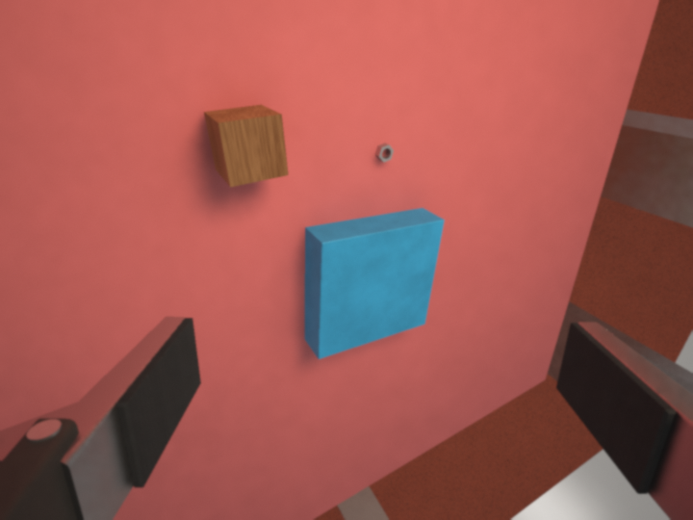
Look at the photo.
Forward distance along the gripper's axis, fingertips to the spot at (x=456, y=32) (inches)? 14.1
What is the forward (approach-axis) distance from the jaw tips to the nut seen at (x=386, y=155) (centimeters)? 33.8
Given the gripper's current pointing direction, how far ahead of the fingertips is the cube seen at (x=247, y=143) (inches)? 8.5
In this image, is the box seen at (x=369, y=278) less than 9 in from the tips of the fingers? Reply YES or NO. NO
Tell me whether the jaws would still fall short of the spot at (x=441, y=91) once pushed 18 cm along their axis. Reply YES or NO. YES
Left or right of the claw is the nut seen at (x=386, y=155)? right
